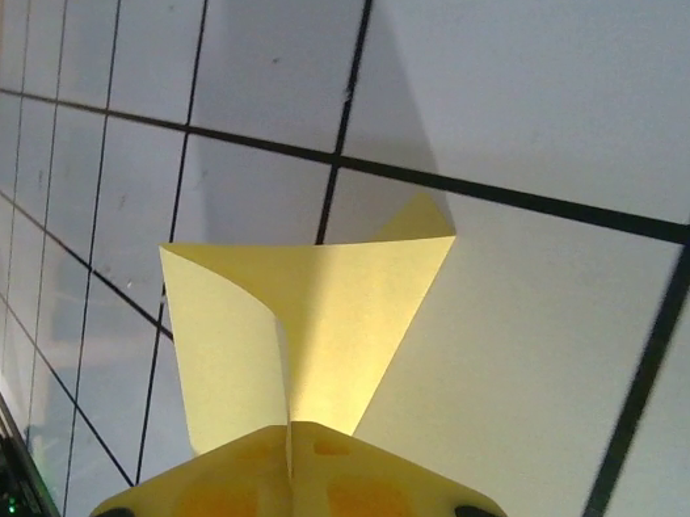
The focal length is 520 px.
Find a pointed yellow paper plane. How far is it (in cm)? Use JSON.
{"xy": [287, 333], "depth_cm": 12.3}
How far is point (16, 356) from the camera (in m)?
0.48
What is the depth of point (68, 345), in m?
0.37
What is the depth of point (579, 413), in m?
0.12
